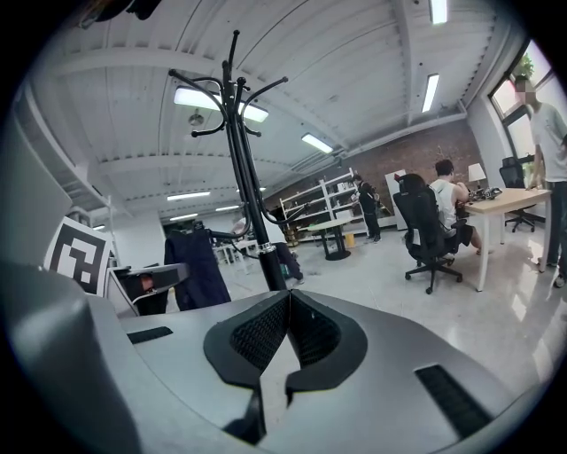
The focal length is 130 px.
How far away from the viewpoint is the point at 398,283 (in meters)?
1.202

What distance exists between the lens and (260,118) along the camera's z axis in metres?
1.559

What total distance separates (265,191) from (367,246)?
435.9 cm

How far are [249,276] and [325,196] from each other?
3.166 metres

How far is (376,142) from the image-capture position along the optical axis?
119.02 inches

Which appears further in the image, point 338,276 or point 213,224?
point 213,224

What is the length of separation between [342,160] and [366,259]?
10.402 ft

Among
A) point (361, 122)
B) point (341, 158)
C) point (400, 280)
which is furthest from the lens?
point (341, 158)

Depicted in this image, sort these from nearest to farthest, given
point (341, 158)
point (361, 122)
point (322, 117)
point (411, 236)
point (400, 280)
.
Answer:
point (411, 236)
point (400, 280)
point (322, 117)
point (361, 122)
point (341, 158)

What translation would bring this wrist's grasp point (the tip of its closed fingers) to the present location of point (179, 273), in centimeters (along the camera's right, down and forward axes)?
(-14.4, 1.3, 4.4)

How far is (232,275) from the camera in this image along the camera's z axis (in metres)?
3.397

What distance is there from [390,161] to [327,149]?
1.847m

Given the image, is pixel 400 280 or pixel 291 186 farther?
pixel 291 186

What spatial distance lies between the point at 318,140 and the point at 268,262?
9.905 ft

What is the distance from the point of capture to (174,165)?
2027 mm

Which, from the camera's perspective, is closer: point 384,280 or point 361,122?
point 384,280

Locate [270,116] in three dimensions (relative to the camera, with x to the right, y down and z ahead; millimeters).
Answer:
(-317, -1949, 1984)

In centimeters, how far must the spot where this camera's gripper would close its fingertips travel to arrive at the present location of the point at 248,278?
312.8

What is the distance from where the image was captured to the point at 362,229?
3506 mm

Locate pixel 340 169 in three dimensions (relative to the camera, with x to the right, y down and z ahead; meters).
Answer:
(1.649, -1.785, 3.903)

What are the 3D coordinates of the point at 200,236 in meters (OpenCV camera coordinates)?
(-0.153, 0.018, 0.209)

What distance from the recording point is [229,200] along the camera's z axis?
523.8cm

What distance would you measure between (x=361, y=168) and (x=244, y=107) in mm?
4153

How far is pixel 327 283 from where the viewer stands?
182.1cm

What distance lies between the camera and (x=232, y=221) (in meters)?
5.341

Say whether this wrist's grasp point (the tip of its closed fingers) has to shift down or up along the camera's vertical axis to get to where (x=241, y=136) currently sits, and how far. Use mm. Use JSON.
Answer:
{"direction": "up", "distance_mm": 296}

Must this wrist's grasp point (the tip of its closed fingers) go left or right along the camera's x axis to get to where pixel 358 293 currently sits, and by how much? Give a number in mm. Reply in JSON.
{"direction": "right", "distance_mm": 815}
